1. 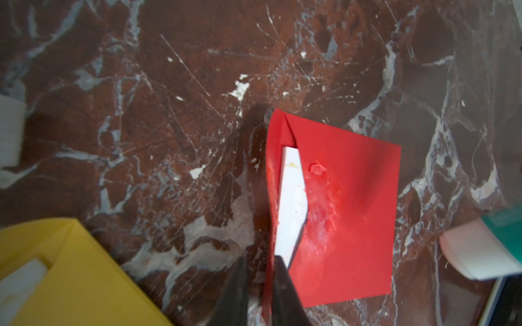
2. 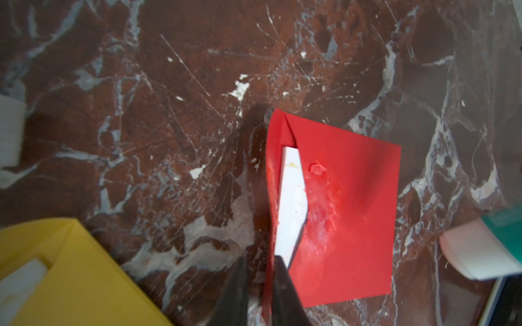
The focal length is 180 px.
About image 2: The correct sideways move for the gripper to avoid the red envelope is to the left.
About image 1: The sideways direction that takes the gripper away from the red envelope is left.
